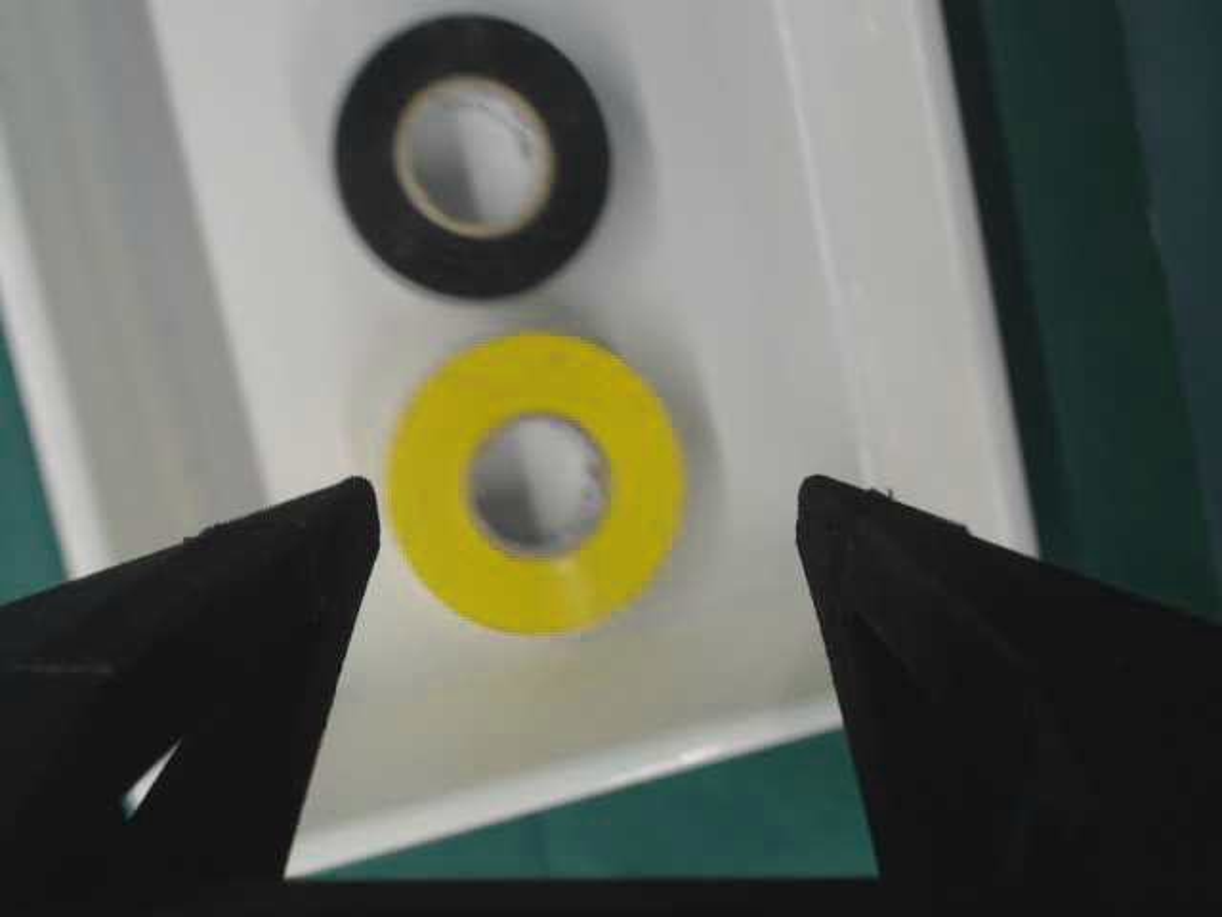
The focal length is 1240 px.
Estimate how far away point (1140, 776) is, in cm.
7.8
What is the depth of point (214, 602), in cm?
11.1
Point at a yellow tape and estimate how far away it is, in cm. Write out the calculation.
Pixel: (537, 482)
Edge pixels: (535, 335), (535, 633)
Size in pixels = 633 - 335 = 298 px
Real size: about 7.3 cm
Depth = focal length * real size / size in pixels = 1240 * 7.3 / 298 = 30.4 cm
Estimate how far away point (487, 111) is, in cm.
30.0
